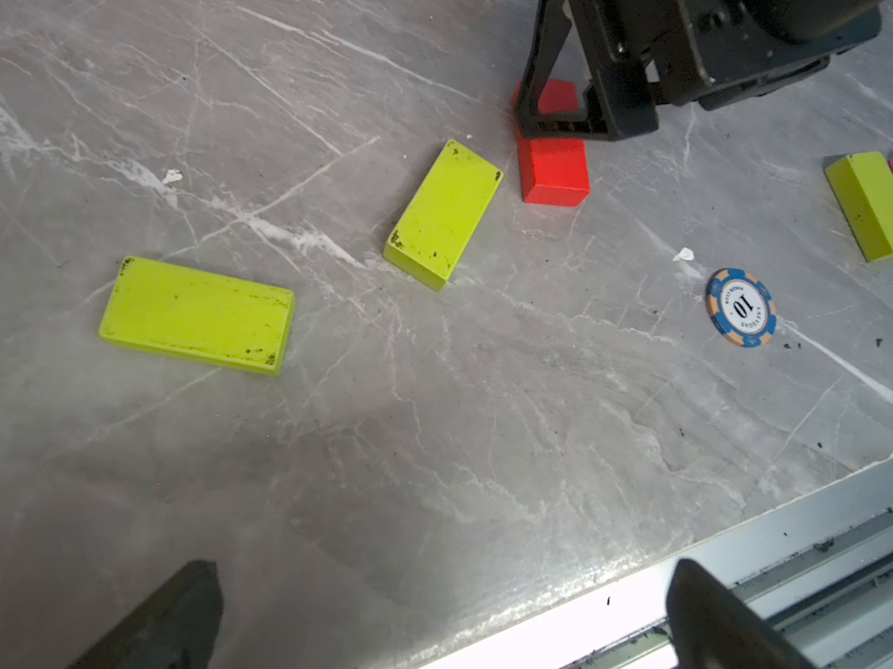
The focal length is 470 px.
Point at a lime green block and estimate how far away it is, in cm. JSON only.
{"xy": [214, 319], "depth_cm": 17.0}
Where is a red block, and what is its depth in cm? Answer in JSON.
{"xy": [555, 169], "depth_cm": 22.5}
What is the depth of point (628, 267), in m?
0.237
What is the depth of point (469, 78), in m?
0.247
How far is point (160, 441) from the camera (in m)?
0.169
